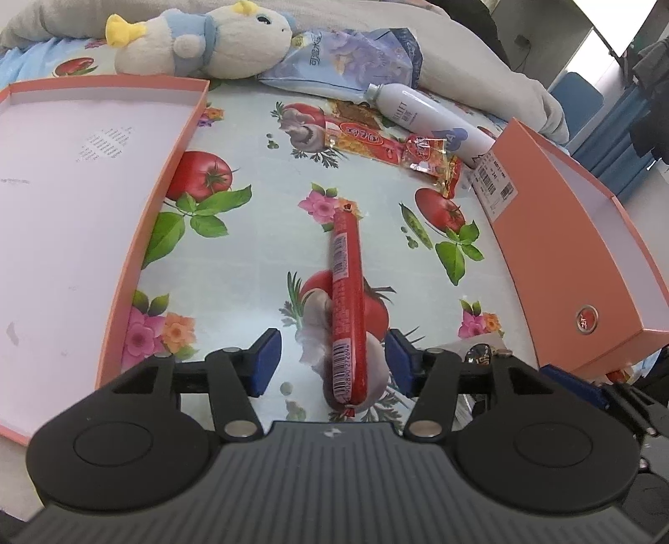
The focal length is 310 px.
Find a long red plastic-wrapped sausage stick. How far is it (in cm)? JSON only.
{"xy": [349, 337], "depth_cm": 18.4}
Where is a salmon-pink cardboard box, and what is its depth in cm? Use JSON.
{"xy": [591, 288], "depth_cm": 20.8}
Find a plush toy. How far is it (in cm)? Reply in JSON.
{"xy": [242, 38], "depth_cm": 28.4}
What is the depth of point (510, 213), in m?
0.326
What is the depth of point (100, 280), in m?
0.160
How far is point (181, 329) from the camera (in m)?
0.168
